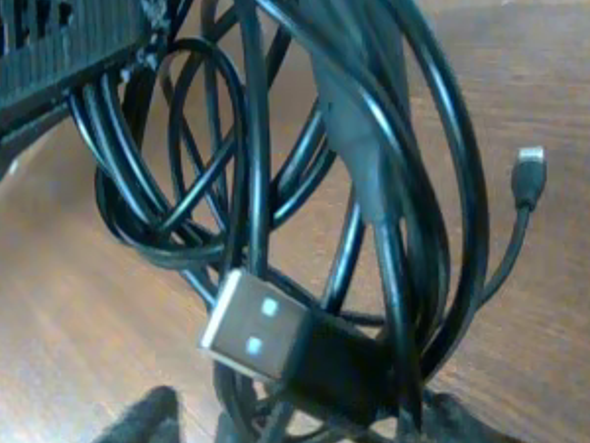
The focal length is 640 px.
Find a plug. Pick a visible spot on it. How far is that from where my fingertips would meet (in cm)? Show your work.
Where the fingertips would meet: pixel (305, 423), depth ≈ 9.5 cm
Plug: pixel (288, 345), depth ≈ 10.6 cm
Ahead = object depth - fingertip depth = 10.6 - 9.5 = 1.1 cm
Right of the fingertips ≈ -0.3 cm
Down from the fingertips ≈ -0.9 cm
Straight-line distance = √(ahead² + right² + down²) = √(1.1² + (-0.3)² + (-0.9)²) = 1.5 cm
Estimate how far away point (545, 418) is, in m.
0.263
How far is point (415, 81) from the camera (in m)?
0.447
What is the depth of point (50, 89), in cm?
13.4
